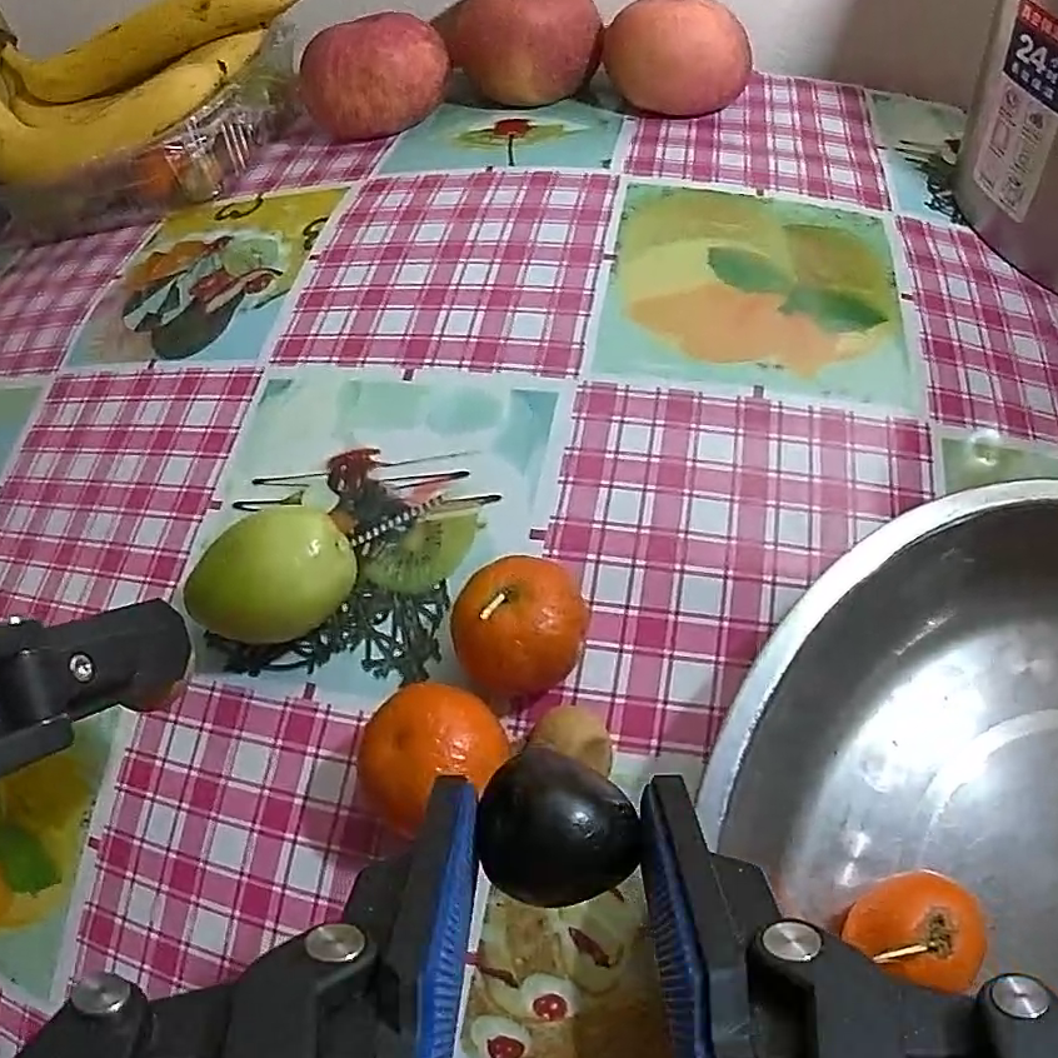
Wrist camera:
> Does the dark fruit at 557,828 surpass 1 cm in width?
Yes
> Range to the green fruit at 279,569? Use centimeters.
~20.4 cm
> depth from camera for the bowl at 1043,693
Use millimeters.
~197 mm
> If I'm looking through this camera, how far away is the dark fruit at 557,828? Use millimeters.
~110 mm
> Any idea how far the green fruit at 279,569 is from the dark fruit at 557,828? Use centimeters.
~12.9 cm
